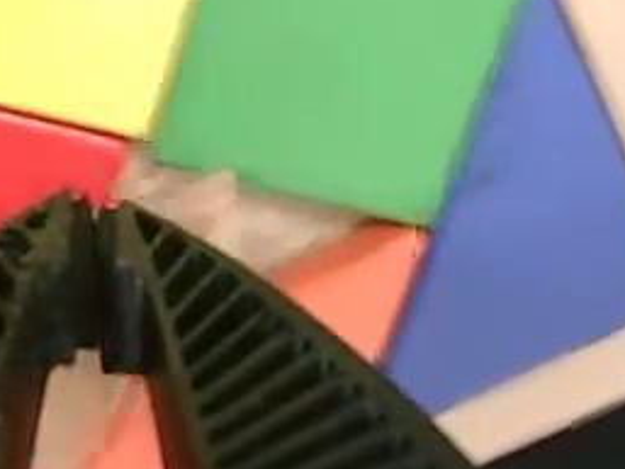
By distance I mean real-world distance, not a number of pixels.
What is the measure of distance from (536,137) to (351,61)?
0.02 meters

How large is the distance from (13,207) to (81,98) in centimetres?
1.6

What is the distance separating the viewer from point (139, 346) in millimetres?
115

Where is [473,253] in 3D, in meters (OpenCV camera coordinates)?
(0.019, 0.002, 0.137)

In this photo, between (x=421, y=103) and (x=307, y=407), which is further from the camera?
(x=421, y=103)

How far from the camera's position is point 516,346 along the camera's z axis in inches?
5.65

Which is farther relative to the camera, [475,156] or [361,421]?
[475,156]

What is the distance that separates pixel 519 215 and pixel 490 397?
25mm

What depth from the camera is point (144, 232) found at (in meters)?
0.12

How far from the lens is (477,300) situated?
140 mm

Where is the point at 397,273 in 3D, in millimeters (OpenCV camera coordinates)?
(10, 4, 135)

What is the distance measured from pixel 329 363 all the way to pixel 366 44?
0.04 metres

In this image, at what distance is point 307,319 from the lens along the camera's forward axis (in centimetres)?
10.6

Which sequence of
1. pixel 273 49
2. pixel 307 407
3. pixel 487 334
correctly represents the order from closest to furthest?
pixel 307 407 < pixel 273 49 < pixel 487 334

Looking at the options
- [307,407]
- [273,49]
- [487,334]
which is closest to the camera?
[307,407]

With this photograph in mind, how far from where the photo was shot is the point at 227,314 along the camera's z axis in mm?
107

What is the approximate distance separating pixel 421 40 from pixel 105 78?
3.6 centimetres

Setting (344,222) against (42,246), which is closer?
(42,246)

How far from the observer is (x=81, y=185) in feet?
0.41

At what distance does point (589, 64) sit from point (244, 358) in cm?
5.4

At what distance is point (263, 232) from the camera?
135 millimetres

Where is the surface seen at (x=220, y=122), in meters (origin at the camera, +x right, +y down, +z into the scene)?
(-0.010, -0.013, 0.125)

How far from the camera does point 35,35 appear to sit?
117 millimetres
